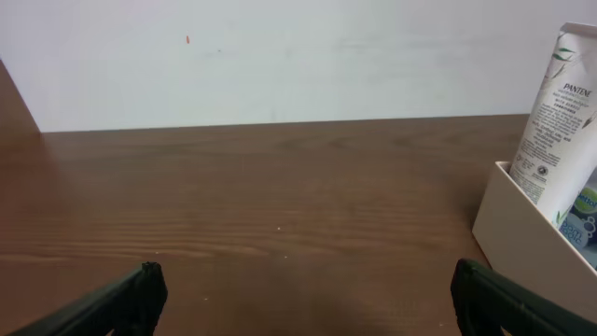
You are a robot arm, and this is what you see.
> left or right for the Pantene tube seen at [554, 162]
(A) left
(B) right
B
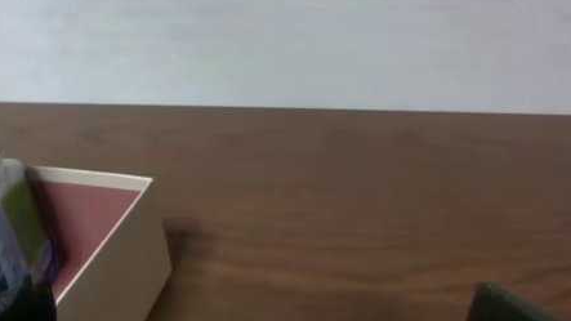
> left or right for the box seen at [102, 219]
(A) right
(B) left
B
